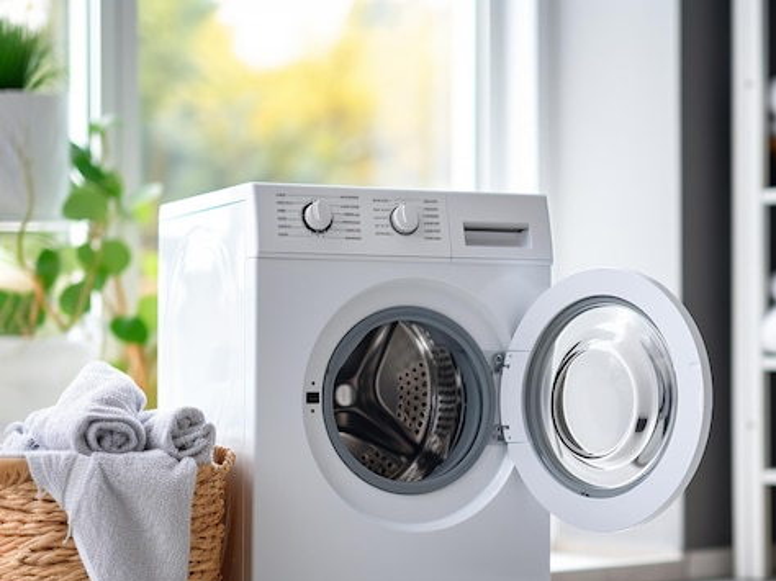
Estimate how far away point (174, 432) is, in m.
2.270
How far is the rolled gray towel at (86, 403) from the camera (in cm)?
225.4
